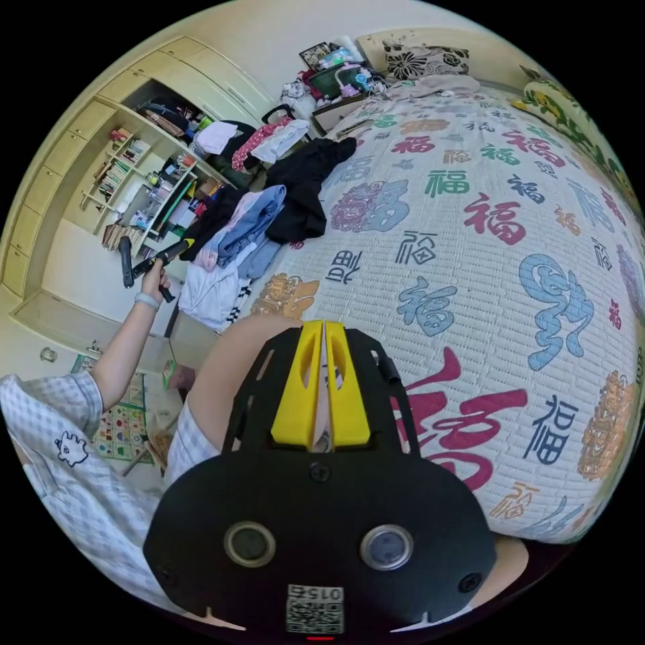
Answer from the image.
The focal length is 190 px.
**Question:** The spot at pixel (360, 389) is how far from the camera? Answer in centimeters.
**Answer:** Close to 7.4 cm.

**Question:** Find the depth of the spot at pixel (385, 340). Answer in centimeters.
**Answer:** Looks like 24.8 cm.

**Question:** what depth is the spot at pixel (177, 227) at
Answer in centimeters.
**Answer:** I'd say 154.5 cm.

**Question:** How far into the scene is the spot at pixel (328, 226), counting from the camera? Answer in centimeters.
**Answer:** The camera is 38.4 cm from the spot at pixel (328, 226).

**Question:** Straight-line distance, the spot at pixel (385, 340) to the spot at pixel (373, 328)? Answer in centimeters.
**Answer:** I get 2.7 cm.

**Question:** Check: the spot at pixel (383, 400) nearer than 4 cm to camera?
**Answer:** No.

